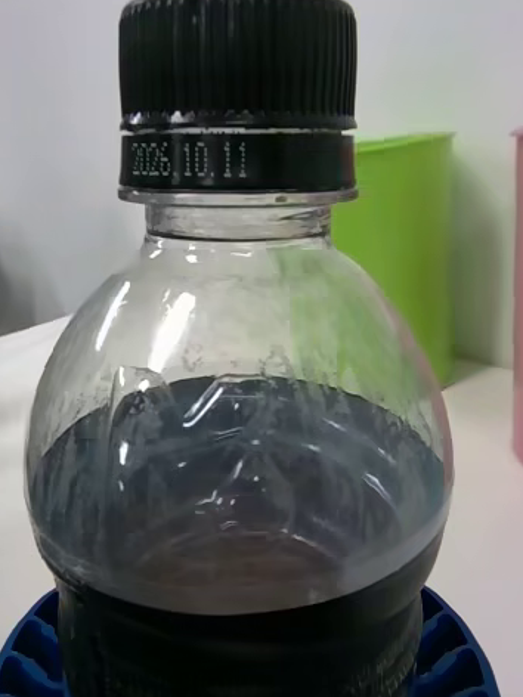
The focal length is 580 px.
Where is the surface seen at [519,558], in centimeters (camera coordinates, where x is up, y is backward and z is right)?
(-12.1, -33.0, 14.9)

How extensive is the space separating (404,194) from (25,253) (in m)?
1.46

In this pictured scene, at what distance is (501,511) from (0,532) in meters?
0.36

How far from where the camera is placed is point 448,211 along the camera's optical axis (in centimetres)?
52.0

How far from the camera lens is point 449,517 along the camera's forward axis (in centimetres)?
37.5

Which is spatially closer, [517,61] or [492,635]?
[492,635]

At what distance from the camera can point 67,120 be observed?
1.18m

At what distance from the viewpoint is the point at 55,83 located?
1.16m

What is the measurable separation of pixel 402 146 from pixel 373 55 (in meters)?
0.19

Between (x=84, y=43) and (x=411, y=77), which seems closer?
(x=411, y=77)

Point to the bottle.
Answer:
[238,510]

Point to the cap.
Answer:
(238,61)

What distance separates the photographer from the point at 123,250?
1.18 metres

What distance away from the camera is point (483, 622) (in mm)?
290

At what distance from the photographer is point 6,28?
125.4 centimetres

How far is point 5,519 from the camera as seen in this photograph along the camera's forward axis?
17.15 inches

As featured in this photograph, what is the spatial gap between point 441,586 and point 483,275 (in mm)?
349

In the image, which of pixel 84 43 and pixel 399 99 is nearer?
pixel 399 99

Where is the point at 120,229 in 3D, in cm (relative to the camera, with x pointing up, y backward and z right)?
(23.4, -116.1, -28.0)
